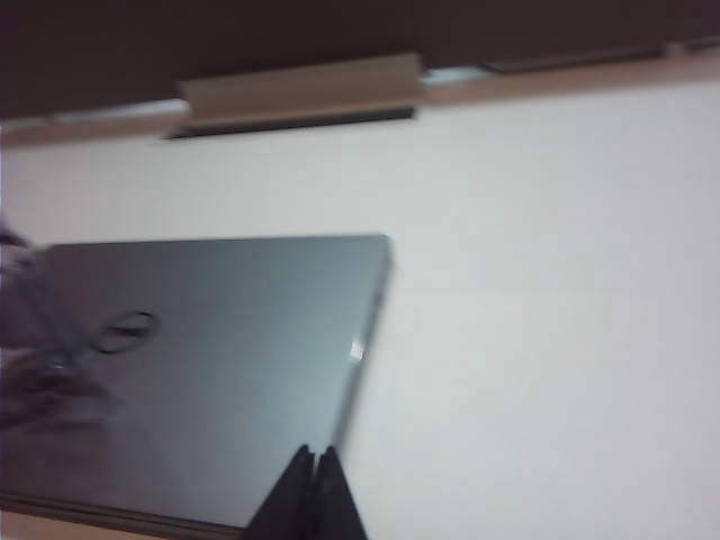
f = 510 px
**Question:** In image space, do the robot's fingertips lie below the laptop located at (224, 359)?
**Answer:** yes

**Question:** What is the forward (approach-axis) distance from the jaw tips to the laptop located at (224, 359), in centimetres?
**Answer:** approximately 16.5 centimetres

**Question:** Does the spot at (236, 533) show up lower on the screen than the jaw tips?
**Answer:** yes

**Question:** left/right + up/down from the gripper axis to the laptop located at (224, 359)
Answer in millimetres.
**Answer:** left 78 millimetres / down 122 millimetres

